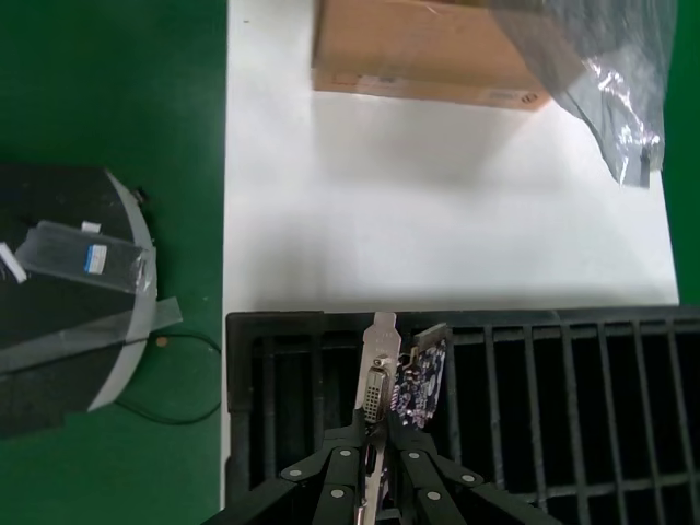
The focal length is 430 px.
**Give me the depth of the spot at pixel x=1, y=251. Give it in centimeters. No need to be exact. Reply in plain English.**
The distance from the camera to the spot at pixel x=1, y=251 is 84 centimetres.

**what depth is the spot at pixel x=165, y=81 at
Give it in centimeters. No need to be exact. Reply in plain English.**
In camera coordinates, the spot at pixel x=165, y=81 has a depth of 123 centimetres.

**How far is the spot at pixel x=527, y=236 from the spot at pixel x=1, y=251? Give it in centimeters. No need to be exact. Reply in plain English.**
As the crow flies, the spot at pixel x=527, y=236 to the spot at pixel x=1, y=251 is 97 centimetres.

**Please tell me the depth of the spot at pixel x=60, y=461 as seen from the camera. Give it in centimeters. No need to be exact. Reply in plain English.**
The camera sees the spot at pixel x=60, y=461 at a depth of 104 centimetres.

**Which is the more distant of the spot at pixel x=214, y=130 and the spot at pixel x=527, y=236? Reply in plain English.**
Between the spot at pixel x=214, y=130 and the spot at pixel x=527, y=236, the more distant from the lens is the spot at pixel x=214, y=130.

